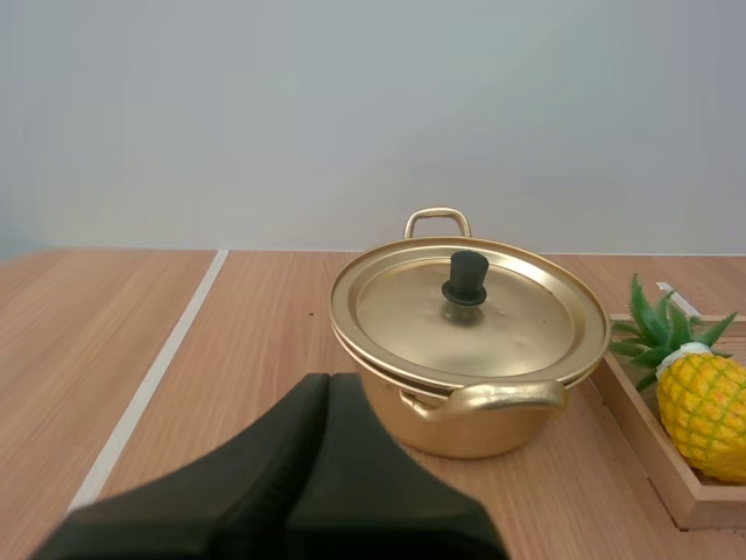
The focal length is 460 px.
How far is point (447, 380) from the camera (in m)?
0.217
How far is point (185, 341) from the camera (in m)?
0.354
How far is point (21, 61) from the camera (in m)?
0.385
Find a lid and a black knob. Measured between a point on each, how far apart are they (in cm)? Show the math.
Lid: at (447, 312), depth ~ 26.7 cm
Black knob: at (464, 291), depth ~ 27.2 cm
Gap across the image ~ 1.7 cm
Depth gap = 27.2 - 26.7 = 0.5 cm
Total distance = sqrt(gap across the image**2 + depth gap**2) = sqrt(1.7**2 + 0.5**2) = 1.8 cm
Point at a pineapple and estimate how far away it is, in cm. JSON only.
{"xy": [701, 391], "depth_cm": 23.7}
